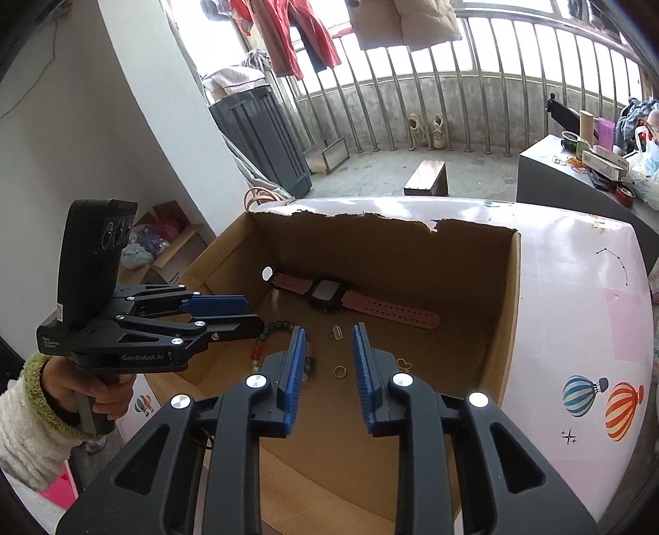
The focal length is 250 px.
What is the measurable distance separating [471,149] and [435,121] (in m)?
0.322

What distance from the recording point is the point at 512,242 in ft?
0.468

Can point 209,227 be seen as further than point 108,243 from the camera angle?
Yes

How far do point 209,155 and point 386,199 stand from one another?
0.867 m

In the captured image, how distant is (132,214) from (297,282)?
221 mm

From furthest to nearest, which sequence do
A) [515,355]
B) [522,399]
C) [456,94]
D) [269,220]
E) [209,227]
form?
[456,94], [209,227], [269,220], [515,355], [522,399]

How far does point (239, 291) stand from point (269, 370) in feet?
0.785

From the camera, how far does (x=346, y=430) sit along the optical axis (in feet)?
0.642

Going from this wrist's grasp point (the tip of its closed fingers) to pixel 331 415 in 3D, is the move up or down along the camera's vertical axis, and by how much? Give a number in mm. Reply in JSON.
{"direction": "down", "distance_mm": 96}

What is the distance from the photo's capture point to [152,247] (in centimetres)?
95.7

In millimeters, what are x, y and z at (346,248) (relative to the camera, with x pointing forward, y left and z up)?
(256, -21, 25)

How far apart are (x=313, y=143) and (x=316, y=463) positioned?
2.308 m

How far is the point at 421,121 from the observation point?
1.467 metres

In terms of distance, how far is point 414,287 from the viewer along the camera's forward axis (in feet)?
0.791

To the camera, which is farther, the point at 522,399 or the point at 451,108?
the point at 451,108

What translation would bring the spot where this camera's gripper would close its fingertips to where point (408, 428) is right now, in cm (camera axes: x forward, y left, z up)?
(-7.1, -2.2, -0.7)

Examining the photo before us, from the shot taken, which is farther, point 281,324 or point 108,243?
point 281,324

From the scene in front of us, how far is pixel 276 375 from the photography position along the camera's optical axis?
8.7 cm

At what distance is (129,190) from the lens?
1065mm

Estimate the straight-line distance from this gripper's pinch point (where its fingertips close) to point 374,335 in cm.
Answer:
13.7

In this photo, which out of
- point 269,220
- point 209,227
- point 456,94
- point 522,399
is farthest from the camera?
point 456,94

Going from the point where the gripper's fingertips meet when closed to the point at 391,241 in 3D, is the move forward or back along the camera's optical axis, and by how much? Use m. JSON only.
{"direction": "forward", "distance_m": 0.088}

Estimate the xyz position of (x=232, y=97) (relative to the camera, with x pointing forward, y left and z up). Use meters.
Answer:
(0.987, 0.468, 0.879)

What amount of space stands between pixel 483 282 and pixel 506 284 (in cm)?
3.8

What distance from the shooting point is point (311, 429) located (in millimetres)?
205

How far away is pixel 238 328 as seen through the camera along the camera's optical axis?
0.165 m

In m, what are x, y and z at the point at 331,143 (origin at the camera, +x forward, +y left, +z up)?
(1.972, -0.049, 1.112)
